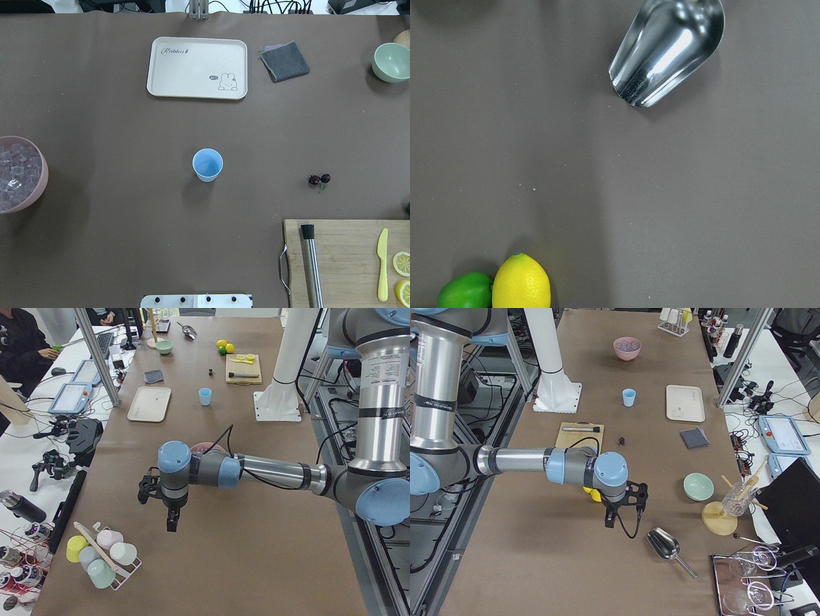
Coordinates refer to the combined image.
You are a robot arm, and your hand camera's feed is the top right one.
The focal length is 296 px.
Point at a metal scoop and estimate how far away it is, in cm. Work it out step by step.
Pixel: (666, 51)
Opposite edges: (630, 25), (698, 67)
Size in pixels = √((698 − 630)² + (67 − 25)²) = 80 px
Real size ≈ 9.1 cm
Depth = focal length × real size ÷ size in pixels = 296 × 9.1 ÷ 80 = 33.7 cm
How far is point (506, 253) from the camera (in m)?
0.388
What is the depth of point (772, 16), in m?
0.356
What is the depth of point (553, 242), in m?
0.382
